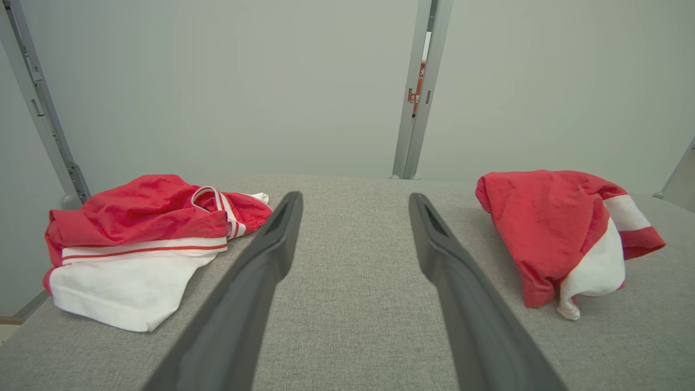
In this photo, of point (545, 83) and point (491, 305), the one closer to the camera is point (491, 305).
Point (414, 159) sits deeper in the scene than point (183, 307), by 57.0 cm.
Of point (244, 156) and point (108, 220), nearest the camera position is point (108, 220).
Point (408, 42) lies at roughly 65.9 cm from the camera.
